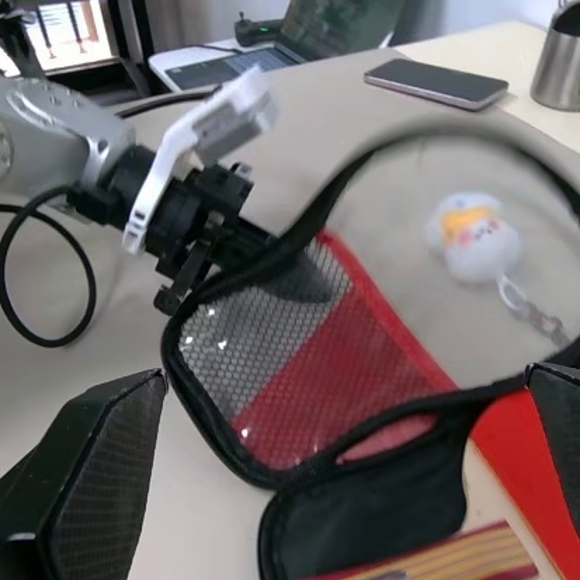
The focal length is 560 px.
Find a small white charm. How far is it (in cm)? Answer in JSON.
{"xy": [473, 236], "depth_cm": 34.7}
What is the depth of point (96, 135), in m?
0.298
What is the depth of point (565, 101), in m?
0.582
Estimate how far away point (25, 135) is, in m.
0.281
